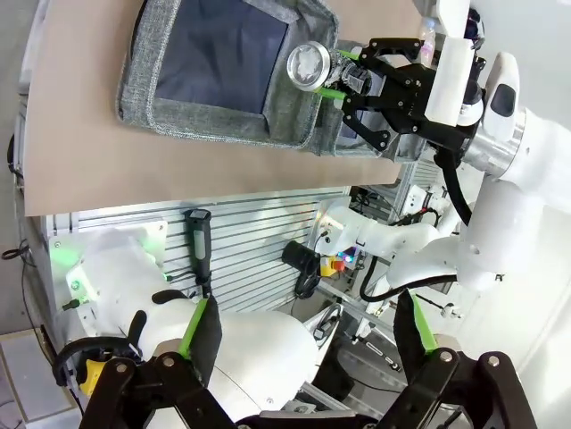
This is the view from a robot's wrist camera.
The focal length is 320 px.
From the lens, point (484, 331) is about 3129 mm away.
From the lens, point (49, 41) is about 216 mm away.
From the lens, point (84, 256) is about 467 mm away.
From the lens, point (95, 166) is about 321 mm away.
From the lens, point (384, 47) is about 313 mm away.
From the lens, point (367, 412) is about 2965 mm away.
